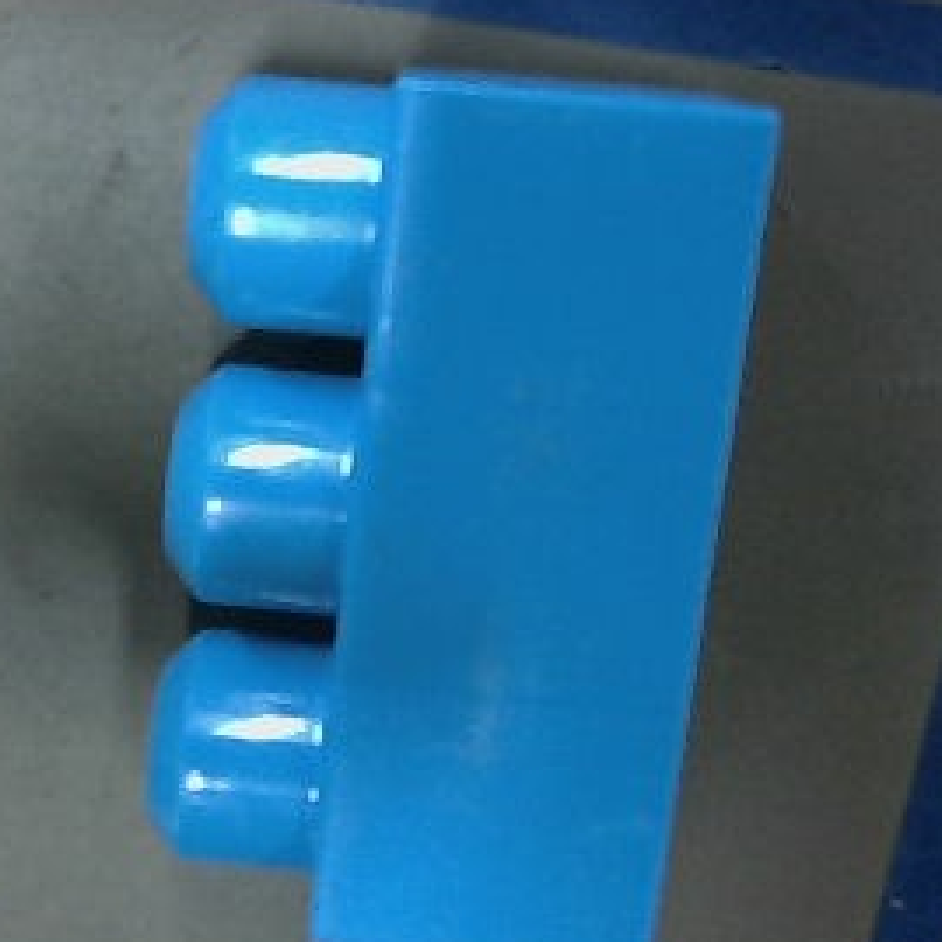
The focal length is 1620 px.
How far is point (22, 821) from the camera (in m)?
0.21
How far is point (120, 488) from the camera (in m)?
0.20
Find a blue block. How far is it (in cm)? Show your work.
Position in the image: (537, 246)
Edge pixels: (168, 481), (711, 543)
Apparent span = √((711 − 168)² + (543 − 481)²) = 547 px
Physical span ≈ 5.8 cm
Distance from the camera = focal length × physical span ÷ apparent span = 1620 × 5.8 ÷ 547 = 17.2 cm
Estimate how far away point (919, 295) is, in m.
0.19
